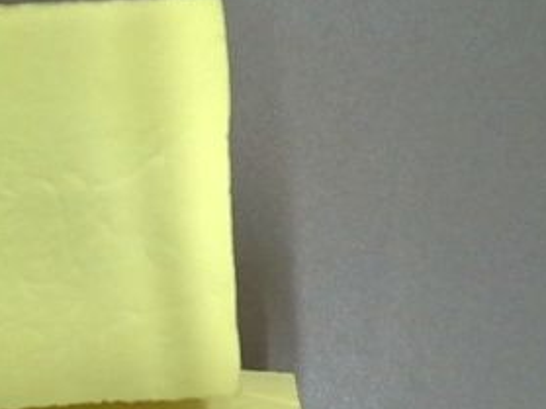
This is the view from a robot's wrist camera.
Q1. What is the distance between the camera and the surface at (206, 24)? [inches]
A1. 4.4 in

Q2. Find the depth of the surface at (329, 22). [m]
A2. 0.176 m

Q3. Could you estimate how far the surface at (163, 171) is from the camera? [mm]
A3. 113 mm

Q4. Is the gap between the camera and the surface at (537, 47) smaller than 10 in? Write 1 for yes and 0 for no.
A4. 1

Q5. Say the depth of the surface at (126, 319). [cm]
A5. 11.5 cm

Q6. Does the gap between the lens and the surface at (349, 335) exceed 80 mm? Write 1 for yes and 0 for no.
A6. 1

